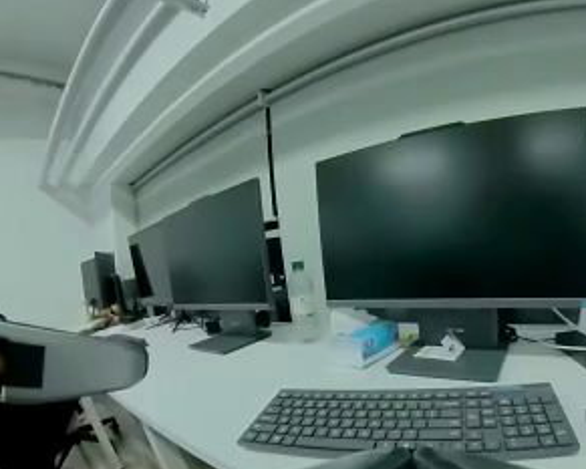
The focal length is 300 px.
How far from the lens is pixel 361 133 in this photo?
1.171 metres

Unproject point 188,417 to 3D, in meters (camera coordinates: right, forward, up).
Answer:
(-0.202, 0.494, -0.299)

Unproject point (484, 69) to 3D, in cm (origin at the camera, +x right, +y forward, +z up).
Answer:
(56.2, 83.8, 57.9)

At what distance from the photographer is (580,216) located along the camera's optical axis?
1.044 ft

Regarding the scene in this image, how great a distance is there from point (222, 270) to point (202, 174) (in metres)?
1.227

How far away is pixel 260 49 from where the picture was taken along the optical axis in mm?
1278

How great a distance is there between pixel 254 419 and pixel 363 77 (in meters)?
1.201

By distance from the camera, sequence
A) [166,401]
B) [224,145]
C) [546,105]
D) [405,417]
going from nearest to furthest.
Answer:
[405,417], [166,401], [546,105], [224,145]

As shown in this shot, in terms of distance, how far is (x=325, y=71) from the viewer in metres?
1.273

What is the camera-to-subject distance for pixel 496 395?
0.952ft

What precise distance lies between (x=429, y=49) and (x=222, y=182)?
1.240 meters

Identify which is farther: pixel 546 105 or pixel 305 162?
pixel 305 162

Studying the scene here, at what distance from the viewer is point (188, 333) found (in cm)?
124.1

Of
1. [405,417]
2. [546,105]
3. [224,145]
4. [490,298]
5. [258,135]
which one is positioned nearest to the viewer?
[405,417]

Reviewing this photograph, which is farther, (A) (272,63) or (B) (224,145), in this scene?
(B) (224,145)

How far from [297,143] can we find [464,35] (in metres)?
0.795

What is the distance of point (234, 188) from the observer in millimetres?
850

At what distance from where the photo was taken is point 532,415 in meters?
0.228

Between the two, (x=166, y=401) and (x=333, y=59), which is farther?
(x=333, y=59)

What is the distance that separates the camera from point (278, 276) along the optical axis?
4.998ft

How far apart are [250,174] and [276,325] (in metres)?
0.839

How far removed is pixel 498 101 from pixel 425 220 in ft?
2.104

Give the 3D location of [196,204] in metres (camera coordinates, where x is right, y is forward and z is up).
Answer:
(-0.293, 0.993, 0.094)
